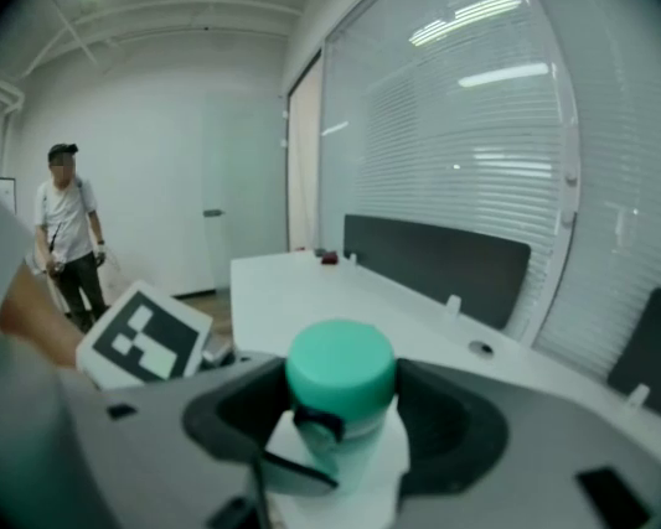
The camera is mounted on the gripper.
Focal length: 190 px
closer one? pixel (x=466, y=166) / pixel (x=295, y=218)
pixel (x=466, y=166)

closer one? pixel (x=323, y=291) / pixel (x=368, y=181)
pixel (x=323, y=291)

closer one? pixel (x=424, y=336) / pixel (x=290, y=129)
pixel (x=424, y=336)

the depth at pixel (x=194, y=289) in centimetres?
approximately 194.0 centimetres

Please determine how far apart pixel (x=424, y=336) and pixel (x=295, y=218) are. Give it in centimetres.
approximately 221.4 centimetres

